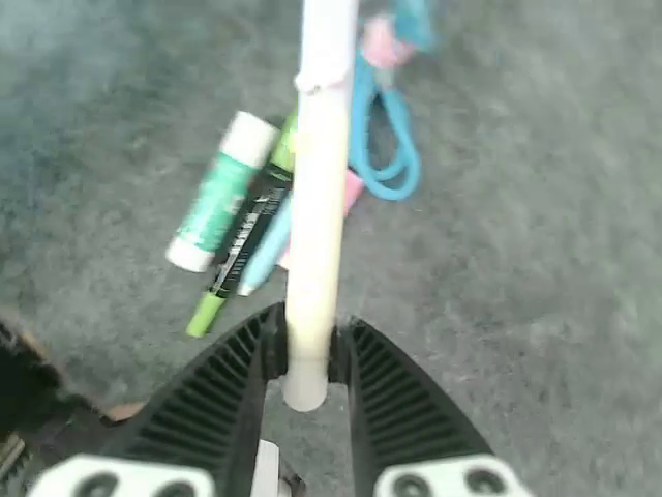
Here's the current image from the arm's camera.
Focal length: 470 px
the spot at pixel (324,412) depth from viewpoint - 26 centimetres
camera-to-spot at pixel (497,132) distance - 25 centimetres
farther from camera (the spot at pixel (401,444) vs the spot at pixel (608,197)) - the spot at pixel (608,197)
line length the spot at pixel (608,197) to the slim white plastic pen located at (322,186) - 21 centimetres
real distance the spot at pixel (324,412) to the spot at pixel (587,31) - 25 centimetres
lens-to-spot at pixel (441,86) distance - 25 centimetres
